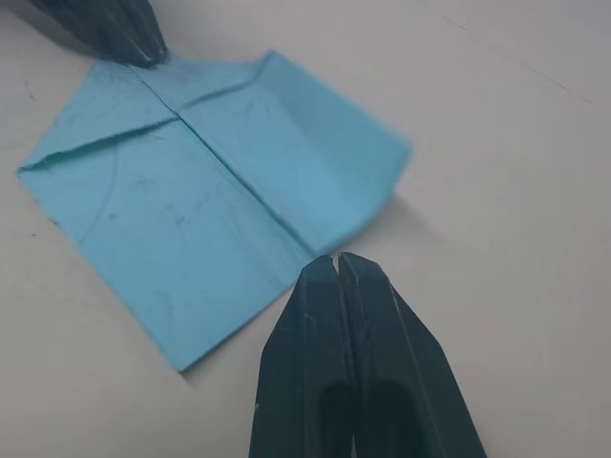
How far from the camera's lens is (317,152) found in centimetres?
13.6

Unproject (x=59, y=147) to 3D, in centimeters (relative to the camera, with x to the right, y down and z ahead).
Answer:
(-7.9, -2.5, 11.9)

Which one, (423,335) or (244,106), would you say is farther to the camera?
(244,106)

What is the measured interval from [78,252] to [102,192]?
20 mm

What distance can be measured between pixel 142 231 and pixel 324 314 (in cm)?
6.4

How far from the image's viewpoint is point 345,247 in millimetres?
115

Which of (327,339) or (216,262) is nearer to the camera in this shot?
(327,339)

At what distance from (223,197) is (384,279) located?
2.43 inches

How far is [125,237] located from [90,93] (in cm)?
6.9

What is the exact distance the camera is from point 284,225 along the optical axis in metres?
0.113

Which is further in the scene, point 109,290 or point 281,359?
point 109,290

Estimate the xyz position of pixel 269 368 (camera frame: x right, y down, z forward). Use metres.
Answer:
(-0.006, 0.024, 0.063)

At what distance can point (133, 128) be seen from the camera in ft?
0.417

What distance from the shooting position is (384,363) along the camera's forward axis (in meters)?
0.061

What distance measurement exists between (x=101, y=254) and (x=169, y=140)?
48 millimetres

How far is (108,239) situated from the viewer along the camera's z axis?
0.335ft

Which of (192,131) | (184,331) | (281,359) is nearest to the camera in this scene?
(281,359)

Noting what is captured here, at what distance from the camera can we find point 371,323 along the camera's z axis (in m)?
0.067

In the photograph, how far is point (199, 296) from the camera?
3.78 inches

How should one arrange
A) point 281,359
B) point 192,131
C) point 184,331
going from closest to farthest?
1. point 281,359
2. point 184,331
3. point 192,131

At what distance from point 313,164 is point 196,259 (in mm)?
53

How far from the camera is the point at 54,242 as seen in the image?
0.336ft

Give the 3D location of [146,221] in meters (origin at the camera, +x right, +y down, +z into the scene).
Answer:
(-0.046, -0.001, 0.108)
